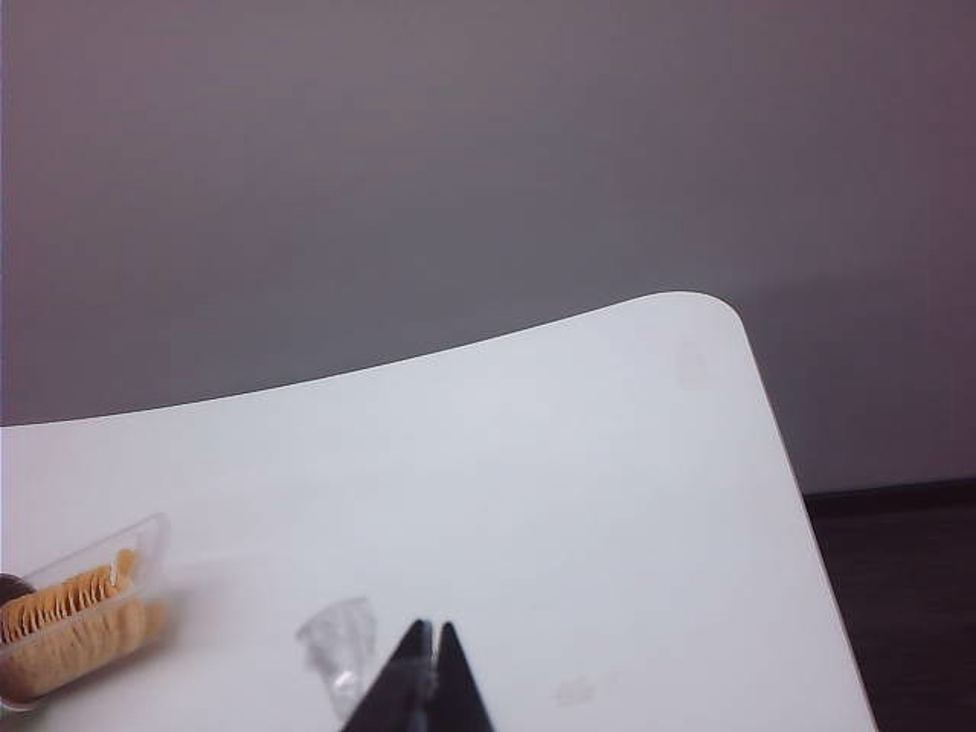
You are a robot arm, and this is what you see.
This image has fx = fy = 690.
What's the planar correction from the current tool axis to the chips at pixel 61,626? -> Move the gripper 20.5 centimetres to the left and 20.2 centimetres down.
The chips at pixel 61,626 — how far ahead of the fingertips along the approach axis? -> I'd say 15.3 centimetres.
